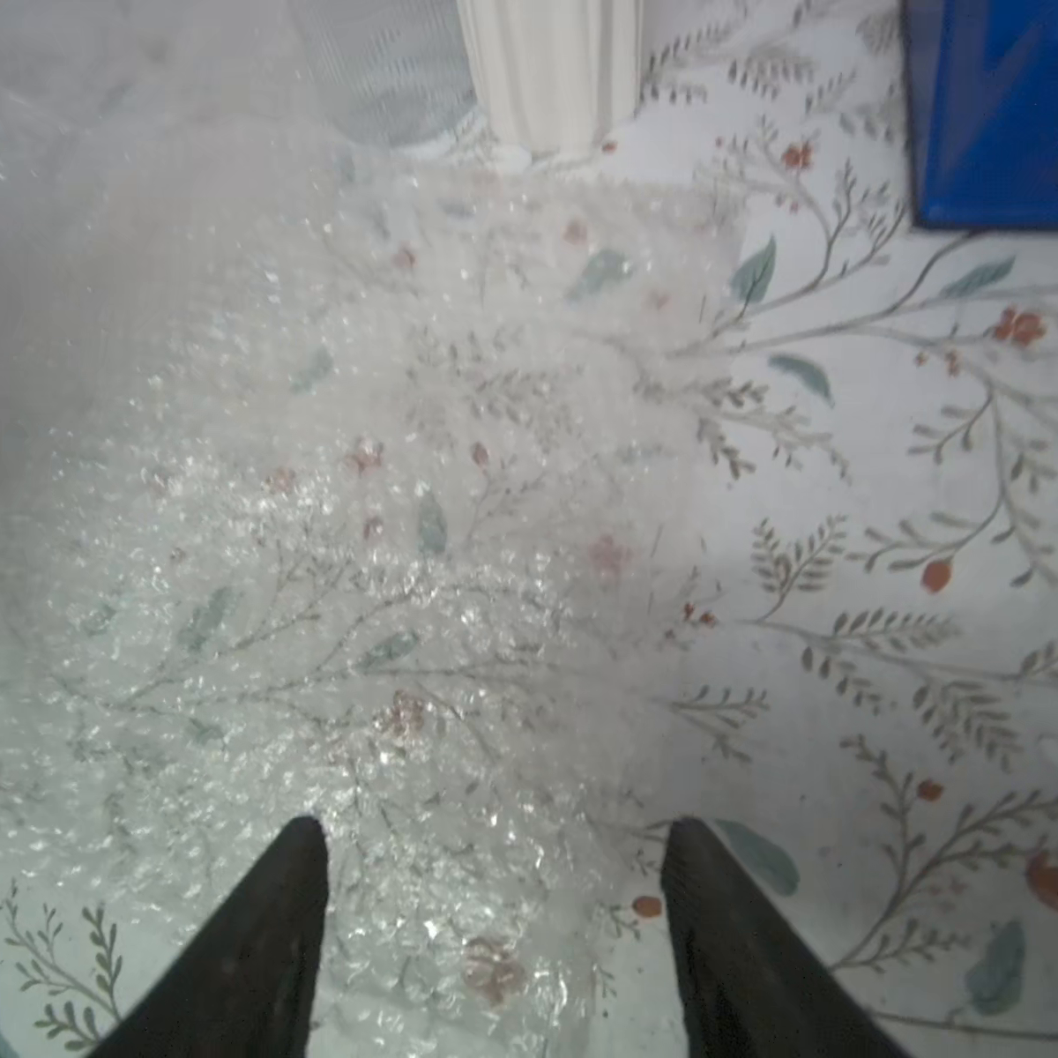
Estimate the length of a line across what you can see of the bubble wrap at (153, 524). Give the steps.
True size ≈ 35.4 cm
Edge pixels: (91, 892), (223, 121)
Apparent size = √((223 − 91)² + (892 − 121)²) = 782 px
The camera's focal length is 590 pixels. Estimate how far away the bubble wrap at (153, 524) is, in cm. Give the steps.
Distance from the camera = focal length × true size ÷ apparent size = 590 × 35.4 ÷ 782 = 26.7 cm
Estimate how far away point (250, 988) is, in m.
0.07
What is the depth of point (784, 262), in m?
0.24
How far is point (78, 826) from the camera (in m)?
0.21
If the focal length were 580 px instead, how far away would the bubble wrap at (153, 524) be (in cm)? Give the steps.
Distance from the camera = focal length × true size ÷ apparent size = 580 × 35.4 ÷ 782 = 26.3 cm
